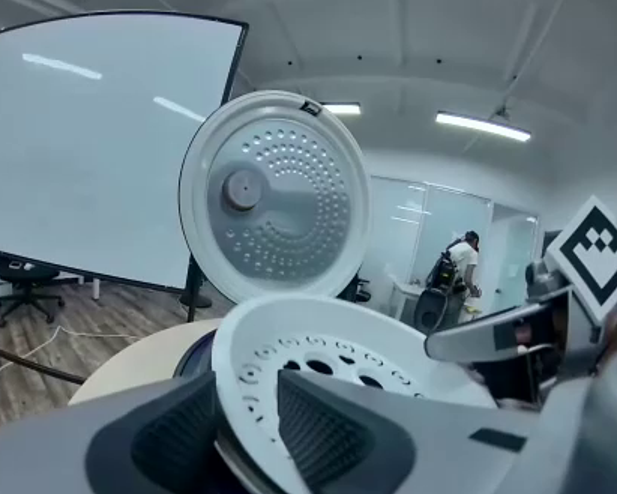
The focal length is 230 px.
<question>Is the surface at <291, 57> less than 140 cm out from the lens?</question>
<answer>No</answer>
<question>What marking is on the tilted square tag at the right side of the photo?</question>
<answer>A black and white blocky pattern</answer>
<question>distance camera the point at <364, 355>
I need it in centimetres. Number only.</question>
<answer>18.1</answer>
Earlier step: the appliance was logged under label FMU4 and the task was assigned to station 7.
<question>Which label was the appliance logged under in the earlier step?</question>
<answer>The appliance was logged under label FMU4.</answer>
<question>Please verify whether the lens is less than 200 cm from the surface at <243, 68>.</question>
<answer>No</answer>
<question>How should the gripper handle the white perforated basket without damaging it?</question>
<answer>Grip it gently by its rim and keep it level as you lift.</answer>
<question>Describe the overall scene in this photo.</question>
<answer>A gripper is close to a white perforated basket and an appliance with a raised round lid, next to a light-coloured tabletop. Behind them is a room with a large whiteboard, a wood-look floor and glass partitions. A person in a white top with a dark backpack stands in the background on the right.</answer>
